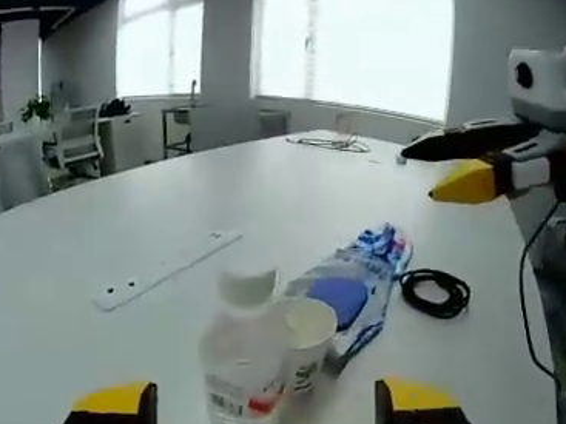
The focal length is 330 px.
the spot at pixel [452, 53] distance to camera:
1.89 m
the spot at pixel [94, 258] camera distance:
0.49 m
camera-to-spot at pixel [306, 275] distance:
0.46 m
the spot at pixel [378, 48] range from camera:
2.23 m
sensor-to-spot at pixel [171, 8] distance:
3.13 m
